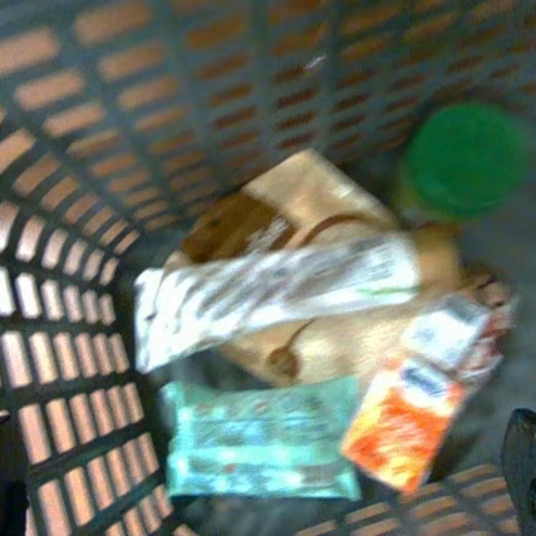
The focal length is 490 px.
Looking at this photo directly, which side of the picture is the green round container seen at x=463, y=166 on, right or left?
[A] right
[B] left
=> A
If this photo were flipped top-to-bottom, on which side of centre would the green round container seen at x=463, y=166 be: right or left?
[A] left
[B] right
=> B
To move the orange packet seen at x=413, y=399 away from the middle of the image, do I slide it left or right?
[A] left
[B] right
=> B
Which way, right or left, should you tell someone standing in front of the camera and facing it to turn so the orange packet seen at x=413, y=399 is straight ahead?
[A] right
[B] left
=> B
